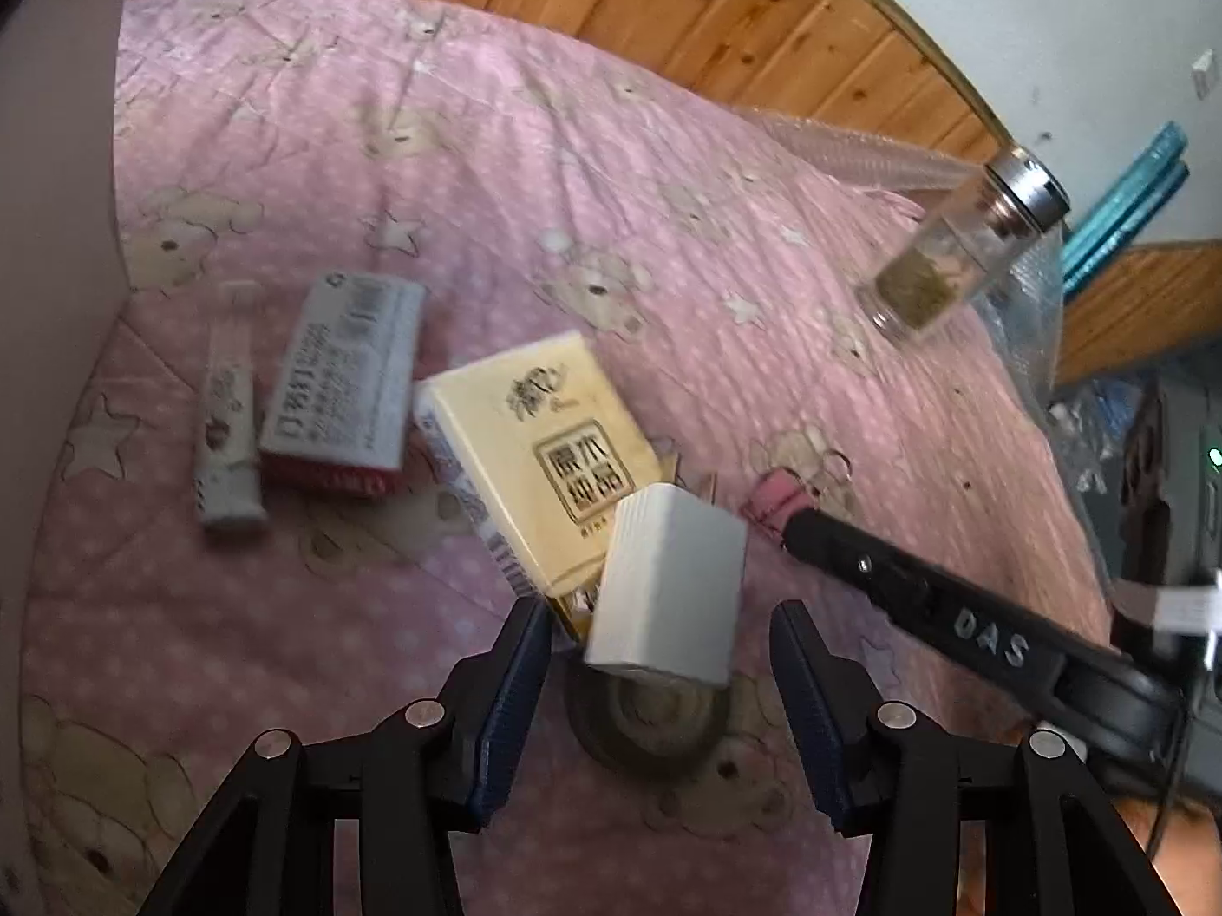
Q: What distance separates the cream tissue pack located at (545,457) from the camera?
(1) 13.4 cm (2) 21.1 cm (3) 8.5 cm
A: 1
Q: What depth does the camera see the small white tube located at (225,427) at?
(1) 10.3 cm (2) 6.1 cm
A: 1
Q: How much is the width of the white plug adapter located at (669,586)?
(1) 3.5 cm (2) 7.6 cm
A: 1
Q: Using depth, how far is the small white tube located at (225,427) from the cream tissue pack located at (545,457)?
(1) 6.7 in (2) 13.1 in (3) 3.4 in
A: 3
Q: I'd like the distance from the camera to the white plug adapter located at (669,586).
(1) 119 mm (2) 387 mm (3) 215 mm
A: 1
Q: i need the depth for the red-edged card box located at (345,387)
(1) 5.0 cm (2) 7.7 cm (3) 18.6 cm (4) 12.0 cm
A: 4
